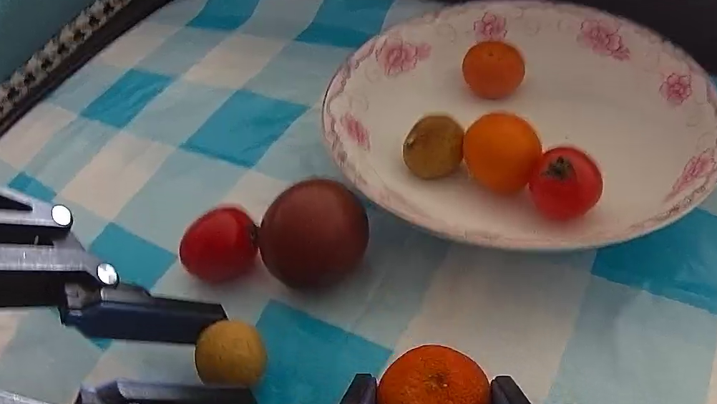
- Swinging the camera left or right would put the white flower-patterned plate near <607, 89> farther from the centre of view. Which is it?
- Left
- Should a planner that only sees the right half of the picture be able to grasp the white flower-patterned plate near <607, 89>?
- Yes
